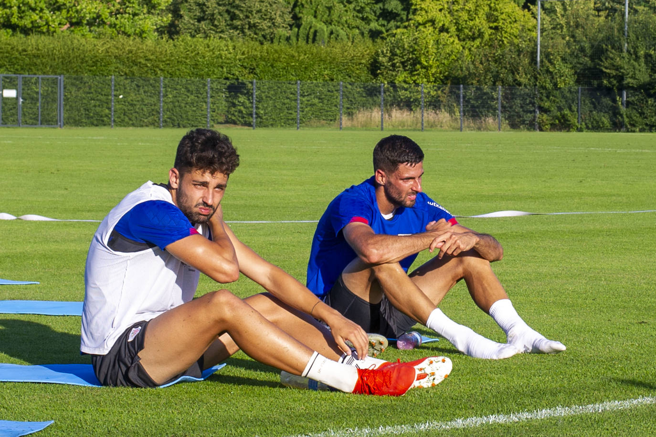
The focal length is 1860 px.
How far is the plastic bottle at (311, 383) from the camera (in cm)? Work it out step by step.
Endpoints: (280, 375), (335, 390)
Real size ≈ 29.1 cm
Apparent size = √((335 - 280)² + (390 - 375)²) = 57 px
Depth = focal length · real size / apparent size = 1860 · 29.1 / 57 = 949.6 cm
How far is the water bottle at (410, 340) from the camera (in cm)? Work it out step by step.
Endpoints: (396, 344), (422, 337)
Real size ≈ 16.4 cm
Apparent size = √((422 - 396)² + (344 - 337)²) = 27 px
Depth = focal length · real size / apparent size = 1860 · 16.4 / 27 = 1129.8 cm
